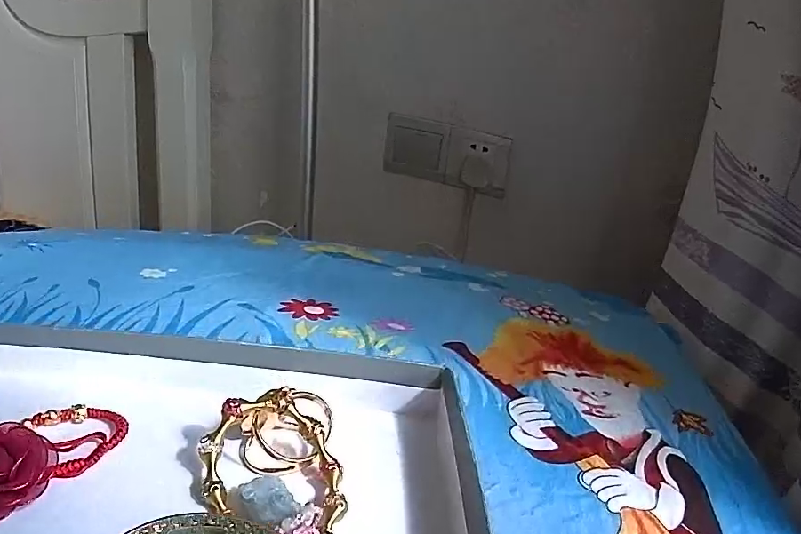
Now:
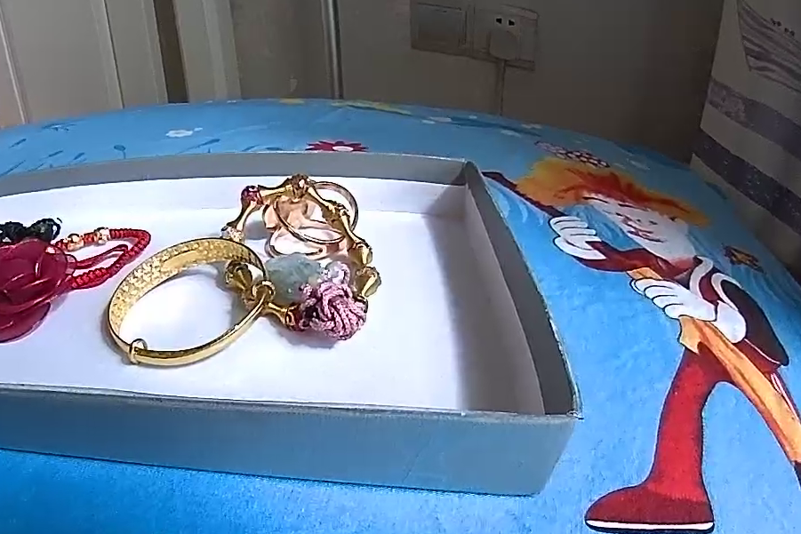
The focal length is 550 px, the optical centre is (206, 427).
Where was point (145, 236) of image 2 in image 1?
[122, 424]
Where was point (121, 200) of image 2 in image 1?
[99, 370]
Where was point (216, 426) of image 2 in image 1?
out of view
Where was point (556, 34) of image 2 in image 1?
[529, 162]
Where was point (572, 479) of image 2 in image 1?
out of view
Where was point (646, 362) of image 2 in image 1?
out of view
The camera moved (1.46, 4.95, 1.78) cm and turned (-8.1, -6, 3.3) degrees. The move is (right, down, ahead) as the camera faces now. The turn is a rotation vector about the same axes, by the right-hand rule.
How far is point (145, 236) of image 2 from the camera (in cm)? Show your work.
Same point in image 1: (122, 424)
Lens distortion: too large to triangulate
Estimated depth ≈ 23.8 cm
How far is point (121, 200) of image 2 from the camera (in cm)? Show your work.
Same point in image 1: (99, 370)
Lens distortion: too large to triangulate
Estimated depth ≈ 26.7 cm
